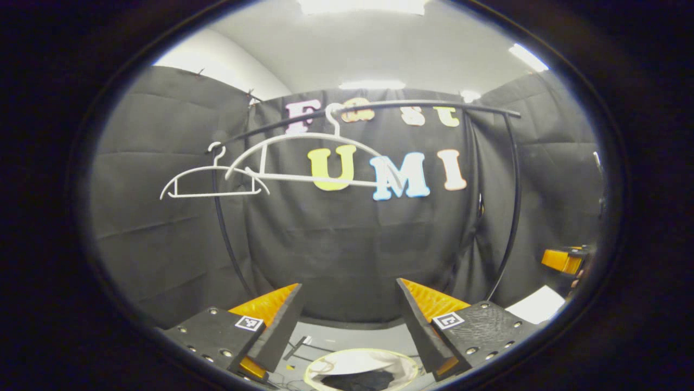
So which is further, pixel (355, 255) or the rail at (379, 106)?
pixel (355, 255)
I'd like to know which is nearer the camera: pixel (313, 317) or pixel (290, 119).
pixel (290, 119)
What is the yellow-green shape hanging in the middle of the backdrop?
It's a letter U.
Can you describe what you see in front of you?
I see two white hangers and a black clothes rack in front of a dark backdrop with colourful letters on it, with my two black and orange gripper fingers at the bottom of the view.
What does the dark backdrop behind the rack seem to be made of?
Black fabric
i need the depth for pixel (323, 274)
approximately 112.5 cm
